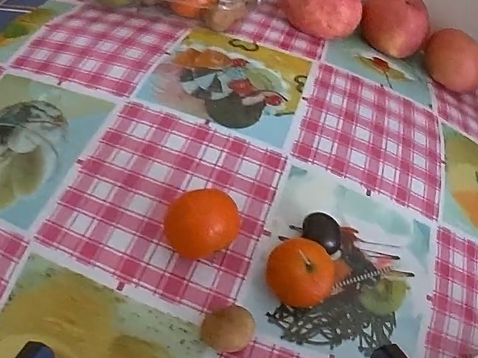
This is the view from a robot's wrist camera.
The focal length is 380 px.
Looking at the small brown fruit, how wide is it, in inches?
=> 1.1
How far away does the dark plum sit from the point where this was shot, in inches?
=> 8.3
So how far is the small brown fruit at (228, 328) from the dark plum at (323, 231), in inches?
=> 3.2
